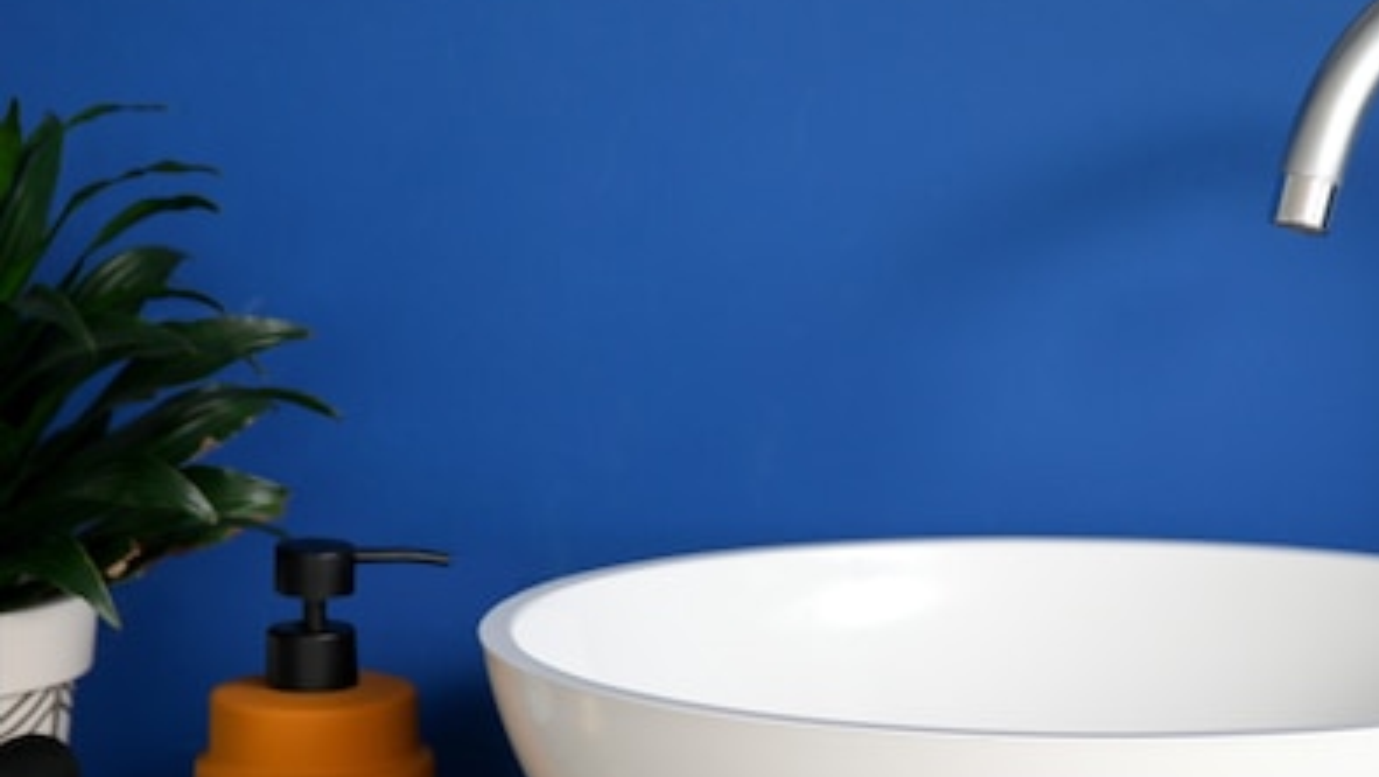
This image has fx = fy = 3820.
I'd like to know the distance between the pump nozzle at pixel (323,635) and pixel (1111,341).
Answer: about 0.37 m
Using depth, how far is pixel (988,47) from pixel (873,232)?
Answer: about 0.09 m
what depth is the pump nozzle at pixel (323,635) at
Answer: about 1.45 m
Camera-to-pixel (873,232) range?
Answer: about 1.62 m
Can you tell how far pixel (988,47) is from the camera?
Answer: about 1.61 m
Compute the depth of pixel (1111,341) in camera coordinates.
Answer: about 1.63 m
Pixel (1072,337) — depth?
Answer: about 1.63 m
